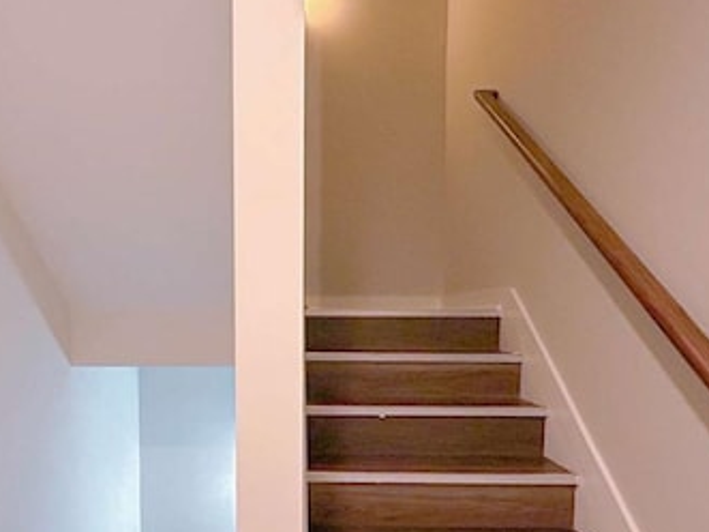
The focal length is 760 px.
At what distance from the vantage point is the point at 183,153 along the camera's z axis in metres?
2.40

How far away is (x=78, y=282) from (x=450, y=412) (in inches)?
59.6

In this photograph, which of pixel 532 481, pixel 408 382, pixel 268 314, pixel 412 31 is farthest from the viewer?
pixel 412 31

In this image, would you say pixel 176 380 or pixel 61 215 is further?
pixel 176 380

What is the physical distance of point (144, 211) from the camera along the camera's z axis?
2.56 meters

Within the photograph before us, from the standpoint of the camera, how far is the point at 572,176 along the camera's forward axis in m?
2.45

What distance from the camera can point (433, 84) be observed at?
4.10 m

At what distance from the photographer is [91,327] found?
120 inches

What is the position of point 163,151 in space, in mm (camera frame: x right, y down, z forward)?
(-601, -354, 2386)

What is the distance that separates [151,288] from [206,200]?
575 millimetres

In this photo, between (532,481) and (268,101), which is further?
(532,481)

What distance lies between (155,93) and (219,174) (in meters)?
0.34

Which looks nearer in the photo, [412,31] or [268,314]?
[268,314]

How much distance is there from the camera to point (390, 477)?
2185 millimetres

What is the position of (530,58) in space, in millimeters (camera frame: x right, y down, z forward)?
(625, -733, 2903)

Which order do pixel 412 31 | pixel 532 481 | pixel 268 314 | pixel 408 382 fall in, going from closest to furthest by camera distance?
pixel 268 314 → pixel 532 481 → pixel 408 382 → pixel 412 31

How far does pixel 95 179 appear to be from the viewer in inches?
96.7

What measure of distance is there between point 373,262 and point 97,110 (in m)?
2.04

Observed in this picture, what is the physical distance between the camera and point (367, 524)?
218cm

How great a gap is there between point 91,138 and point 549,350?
1619 millimetres

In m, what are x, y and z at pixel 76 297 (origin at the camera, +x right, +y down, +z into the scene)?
(-1.12, 0.13, 2.97)

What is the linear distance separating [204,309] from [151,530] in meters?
2.45

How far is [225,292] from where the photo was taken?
9.64ft
